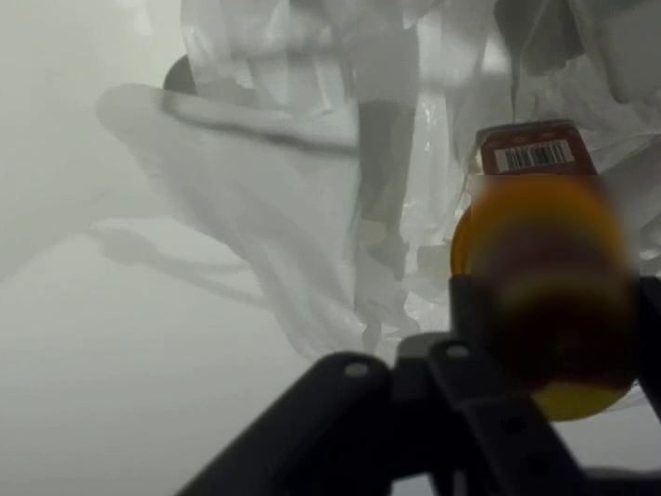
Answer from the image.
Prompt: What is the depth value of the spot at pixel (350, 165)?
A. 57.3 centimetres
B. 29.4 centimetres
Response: B.

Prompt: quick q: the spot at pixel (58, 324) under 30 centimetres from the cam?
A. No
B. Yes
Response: A.

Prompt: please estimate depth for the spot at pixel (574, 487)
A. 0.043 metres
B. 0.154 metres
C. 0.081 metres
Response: C.

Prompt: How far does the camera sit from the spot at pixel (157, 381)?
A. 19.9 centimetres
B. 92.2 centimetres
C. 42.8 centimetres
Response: C.

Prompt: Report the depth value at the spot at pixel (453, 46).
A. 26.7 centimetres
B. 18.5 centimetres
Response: A.

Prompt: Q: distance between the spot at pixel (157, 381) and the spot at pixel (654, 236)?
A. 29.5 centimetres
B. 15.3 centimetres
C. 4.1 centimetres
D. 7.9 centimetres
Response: A.

